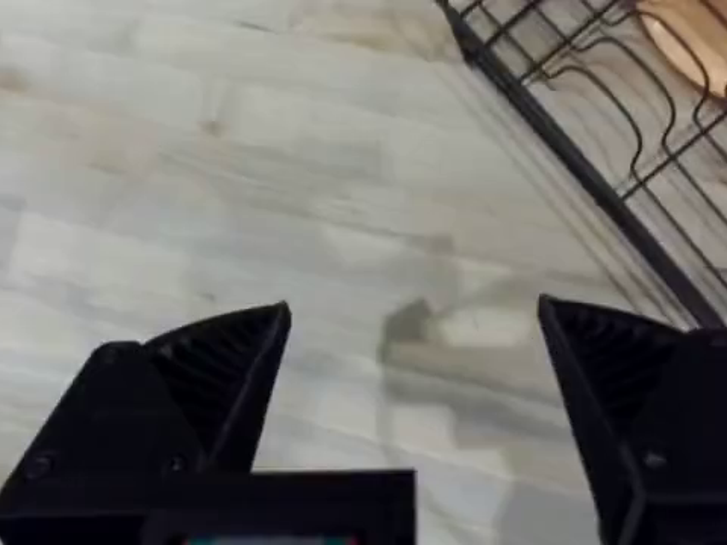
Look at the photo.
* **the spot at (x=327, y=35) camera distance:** 42.8 centimetres.
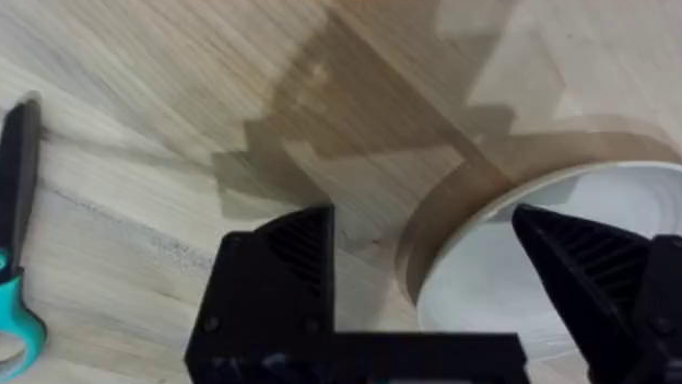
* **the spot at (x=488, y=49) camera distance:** 16.8 centimetres.
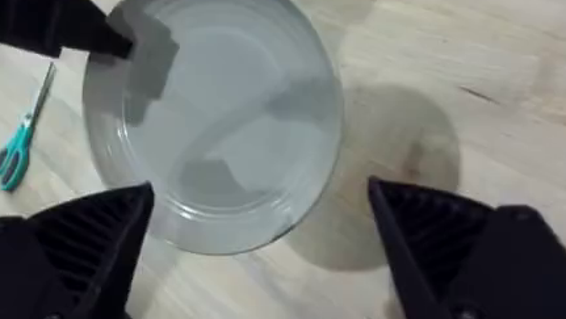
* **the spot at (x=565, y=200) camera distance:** 36.8 centimetres.
